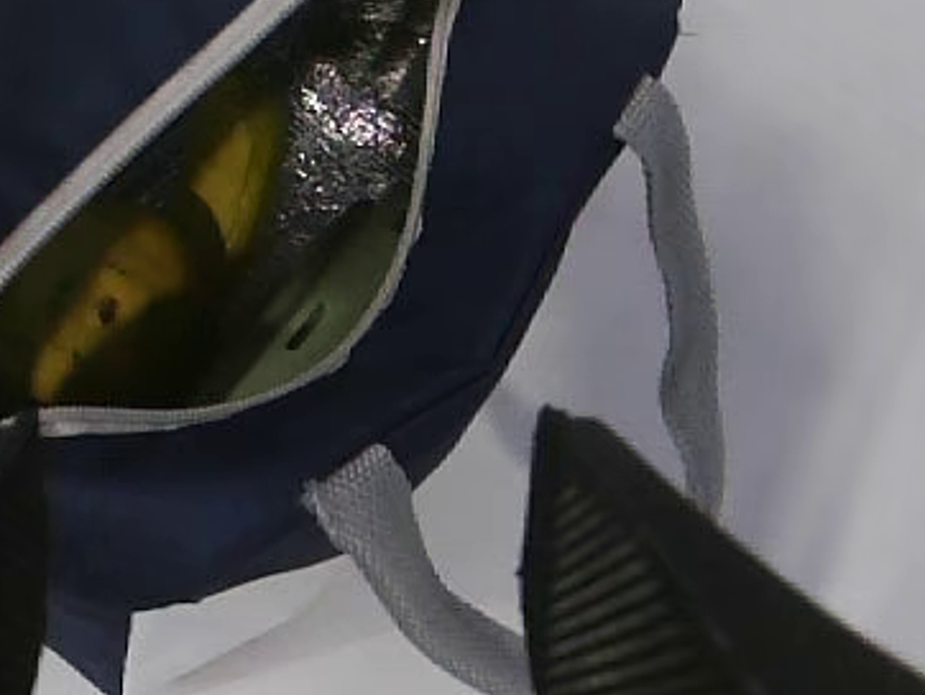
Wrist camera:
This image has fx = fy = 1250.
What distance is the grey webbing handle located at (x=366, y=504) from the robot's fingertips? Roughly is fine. Approx. 13 cm.
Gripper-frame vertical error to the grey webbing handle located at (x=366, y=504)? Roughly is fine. Down by 8 cm.
